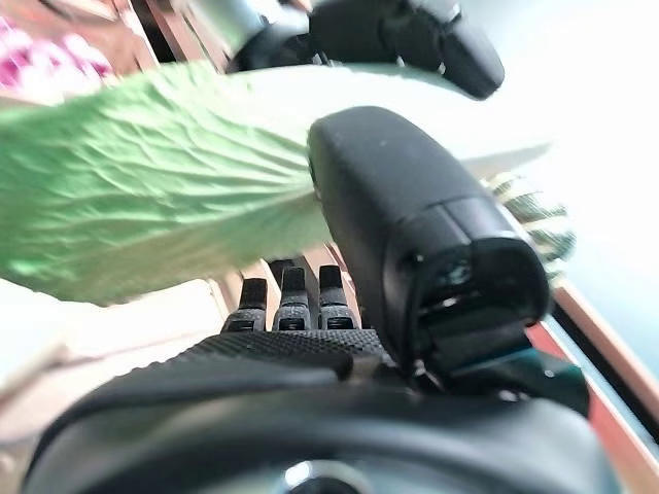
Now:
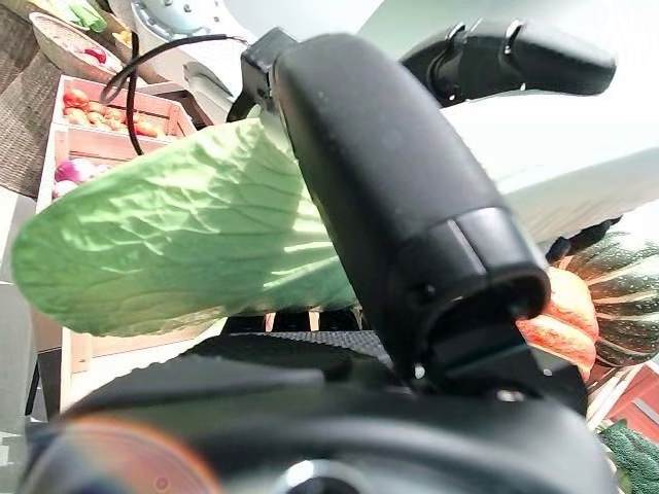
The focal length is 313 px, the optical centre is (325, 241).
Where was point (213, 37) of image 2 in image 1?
out of view
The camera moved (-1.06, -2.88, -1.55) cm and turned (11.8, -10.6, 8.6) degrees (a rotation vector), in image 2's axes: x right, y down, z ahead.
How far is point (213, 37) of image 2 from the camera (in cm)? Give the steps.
Match in image 1: out of view, so can't triangulate
Depth by eye ≈ 20.2 cm
